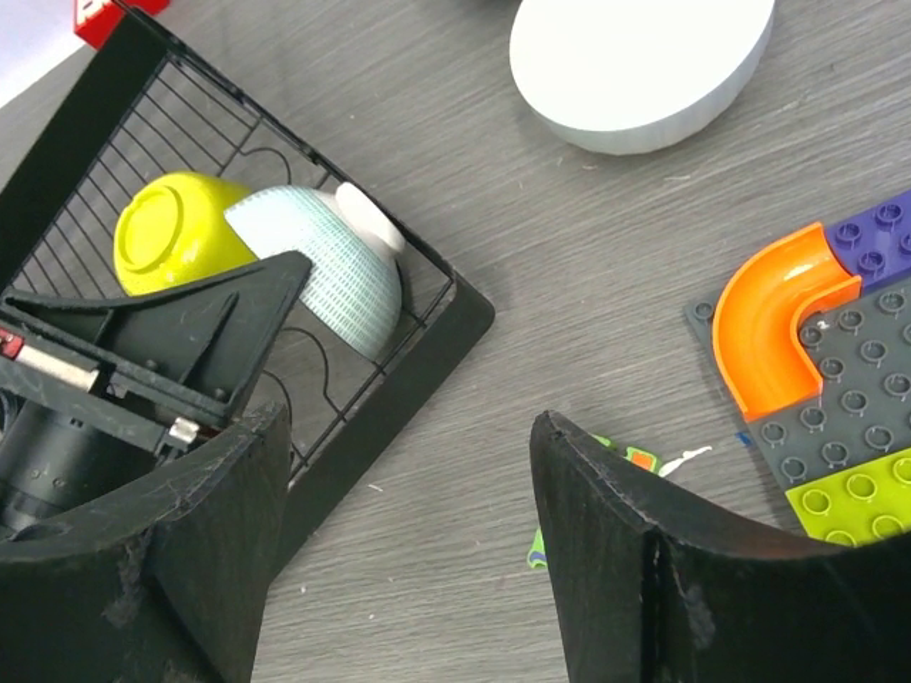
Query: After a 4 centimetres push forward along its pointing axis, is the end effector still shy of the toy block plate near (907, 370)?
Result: yes
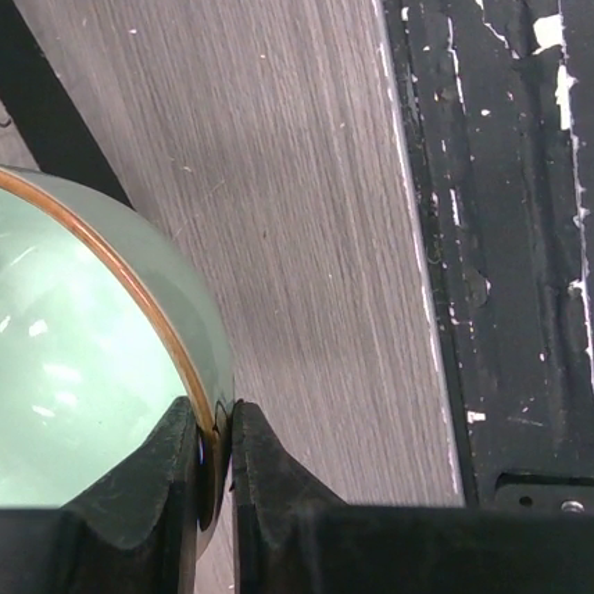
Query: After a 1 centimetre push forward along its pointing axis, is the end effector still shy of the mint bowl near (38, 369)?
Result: yes
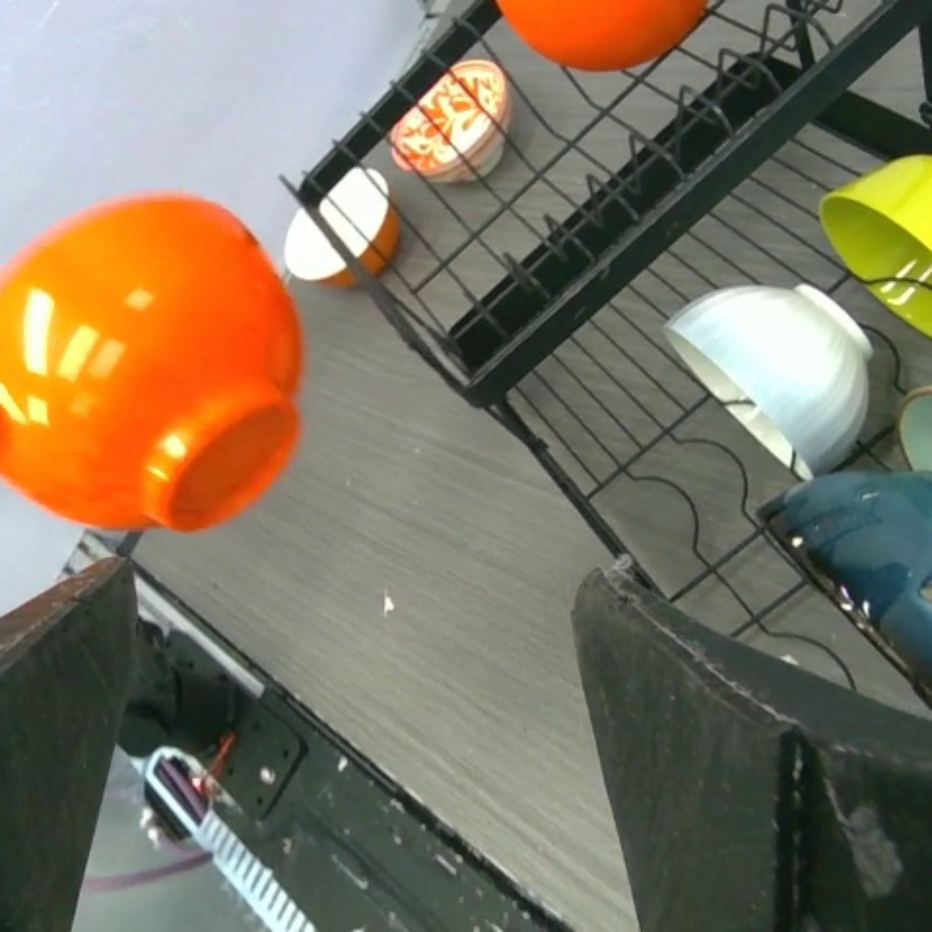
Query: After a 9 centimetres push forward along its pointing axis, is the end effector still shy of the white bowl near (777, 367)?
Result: yes
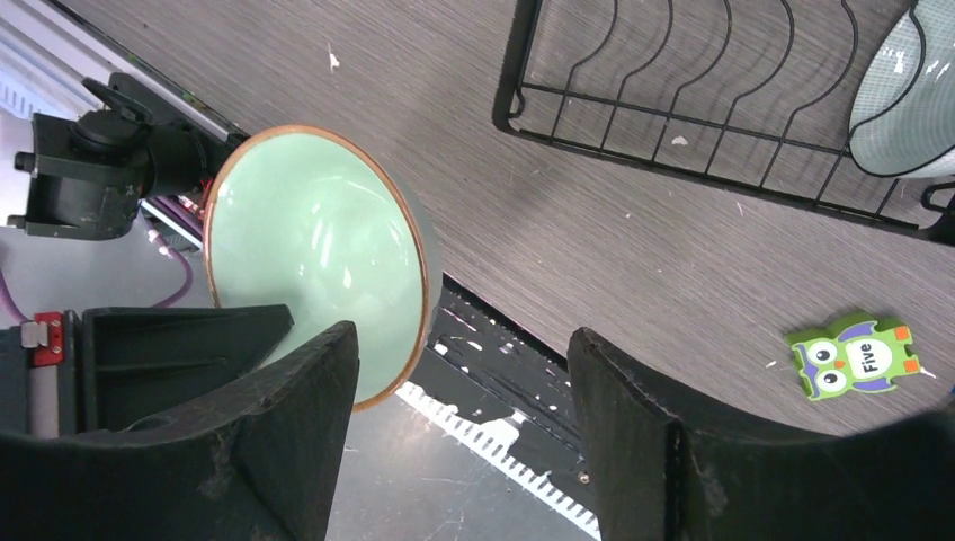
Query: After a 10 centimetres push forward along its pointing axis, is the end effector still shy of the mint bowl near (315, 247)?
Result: no
